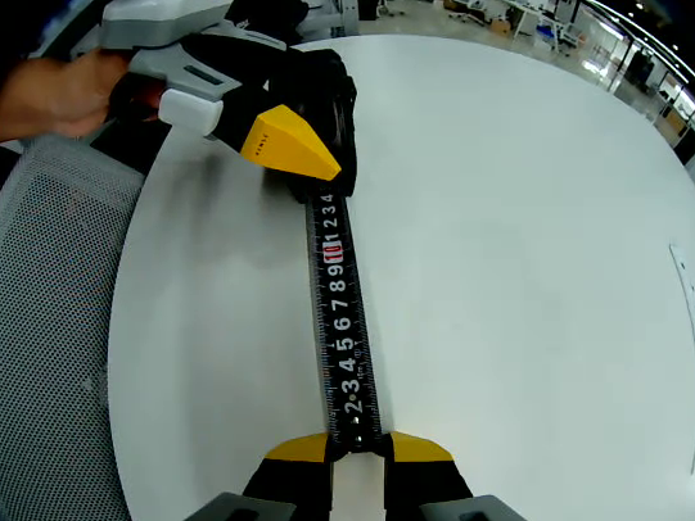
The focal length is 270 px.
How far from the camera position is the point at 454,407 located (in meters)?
0.114

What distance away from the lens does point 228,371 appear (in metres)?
0.134

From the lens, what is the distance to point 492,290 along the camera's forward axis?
0.449 feet

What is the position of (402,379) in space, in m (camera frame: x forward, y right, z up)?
(0.123, 0.027, -0.058)

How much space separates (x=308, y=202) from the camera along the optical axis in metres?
0.150

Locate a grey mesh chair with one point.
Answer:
(36,358)

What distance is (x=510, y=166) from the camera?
174 mm

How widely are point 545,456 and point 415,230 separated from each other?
158 millimetres

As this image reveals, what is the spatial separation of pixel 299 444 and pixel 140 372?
0.464 ft

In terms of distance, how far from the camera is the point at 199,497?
100 millimetres

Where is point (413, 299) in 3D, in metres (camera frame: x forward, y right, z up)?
(0.140, 0.035, -0.020)

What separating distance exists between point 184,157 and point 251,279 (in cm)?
17.0

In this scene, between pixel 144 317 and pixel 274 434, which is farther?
pixel 144 317

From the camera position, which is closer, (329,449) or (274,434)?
(329,449)

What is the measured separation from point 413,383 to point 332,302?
5.7cm

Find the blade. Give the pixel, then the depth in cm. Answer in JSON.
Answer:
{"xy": [342, 320], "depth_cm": 11.9}

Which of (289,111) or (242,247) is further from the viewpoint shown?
(242,247)

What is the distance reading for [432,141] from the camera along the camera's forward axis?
18.8cm

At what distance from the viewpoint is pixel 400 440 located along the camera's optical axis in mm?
82
